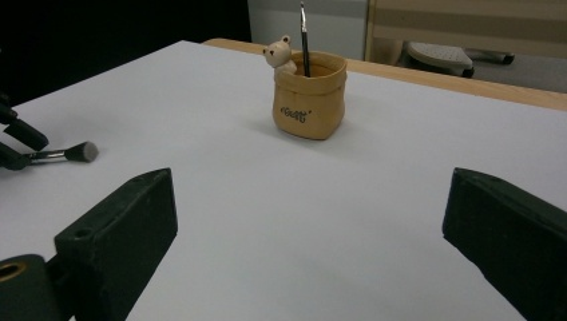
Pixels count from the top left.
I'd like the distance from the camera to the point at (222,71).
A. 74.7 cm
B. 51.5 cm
B
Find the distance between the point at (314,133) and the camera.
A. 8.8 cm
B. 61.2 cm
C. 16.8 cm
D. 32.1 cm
D
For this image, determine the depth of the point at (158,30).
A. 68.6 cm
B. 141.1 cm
B
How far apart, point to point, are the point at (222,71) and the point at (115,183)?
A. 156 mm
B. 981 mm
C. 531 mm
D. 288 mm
D
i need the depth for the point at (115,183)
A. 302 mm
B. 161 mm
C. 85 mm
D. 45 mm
A
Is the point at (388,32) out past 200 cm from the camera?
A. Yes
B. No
B
